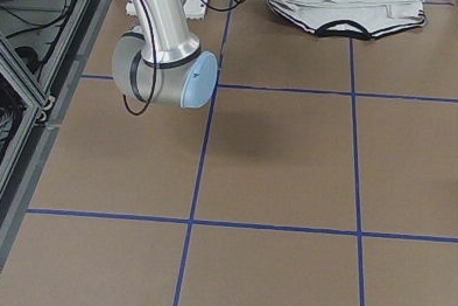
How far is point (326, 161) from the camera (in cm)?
111.6
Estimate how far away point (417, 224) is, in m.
1.020
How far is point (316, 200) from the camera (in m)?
1.056
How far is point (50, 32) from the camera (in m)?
2.348
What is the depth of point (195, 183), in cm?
108.0
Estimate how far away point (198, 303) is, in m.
0.921
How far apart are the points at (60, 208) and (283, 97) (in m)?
0.636
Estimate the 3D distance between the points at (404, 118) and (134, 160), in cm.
73.6
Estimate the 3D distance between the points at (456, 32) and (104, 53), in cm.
111.0
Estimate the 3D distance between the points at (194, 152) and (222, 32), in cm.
43.4
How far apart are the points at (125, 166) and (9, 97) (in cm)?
130.0
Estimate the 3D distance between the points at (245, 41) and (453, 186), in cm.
72.7
